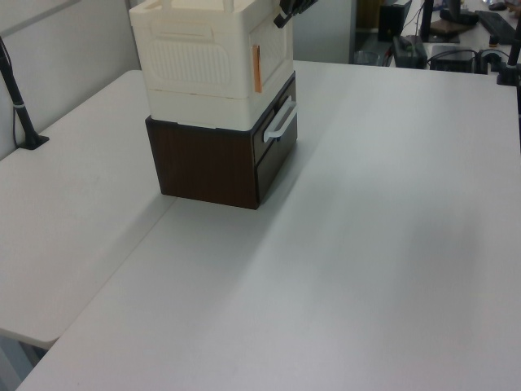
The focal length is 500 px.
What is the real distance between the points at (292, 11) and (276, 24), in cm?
5.2
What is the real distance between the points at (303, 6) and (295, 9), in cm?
1.9
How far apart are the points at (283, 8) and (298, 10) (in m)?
0.041
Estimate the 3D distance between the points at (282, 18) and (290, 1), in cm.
7.2
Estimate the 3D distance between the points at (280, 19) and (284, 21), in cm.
1.0
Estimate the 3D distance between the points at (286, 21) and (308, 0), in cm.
6.7
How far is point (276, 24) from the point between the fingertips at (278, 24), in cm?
0.7
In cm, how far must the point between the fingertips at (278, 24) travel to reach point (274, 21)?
1.1
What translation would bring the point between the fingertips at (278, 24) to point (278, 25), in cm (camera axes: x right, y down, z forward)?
0.1, 0.6, -1.1
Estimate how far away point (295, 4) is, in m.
1.043
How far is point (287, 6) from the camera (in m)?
1.023
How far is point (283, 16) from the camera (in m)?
1.069
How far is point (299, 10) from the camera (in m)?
1.082
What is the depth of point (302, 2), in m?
1.034
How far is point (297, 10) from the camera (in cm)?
106.6
